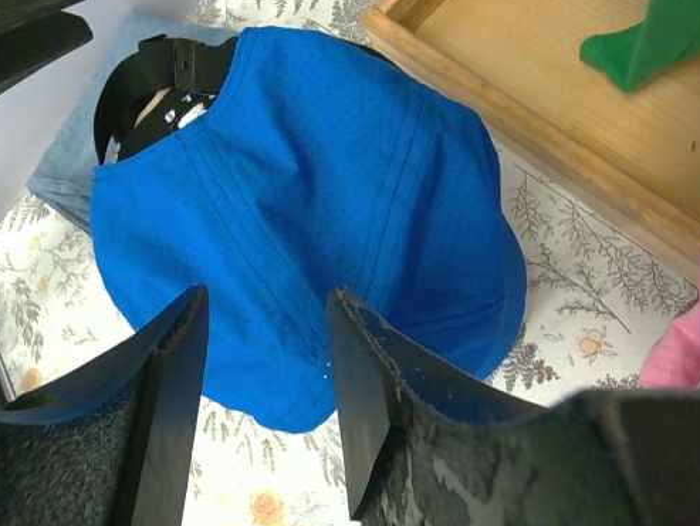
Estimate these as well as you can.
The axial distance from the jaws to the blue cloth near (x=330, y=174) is 6.5 cm.
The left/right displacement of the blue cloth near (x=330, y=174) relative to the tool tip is 2.2 cm to the right.
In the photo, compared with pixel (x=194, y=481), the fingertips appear higher.
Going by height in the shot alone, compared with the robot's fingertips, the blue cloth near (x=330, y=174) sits higher.
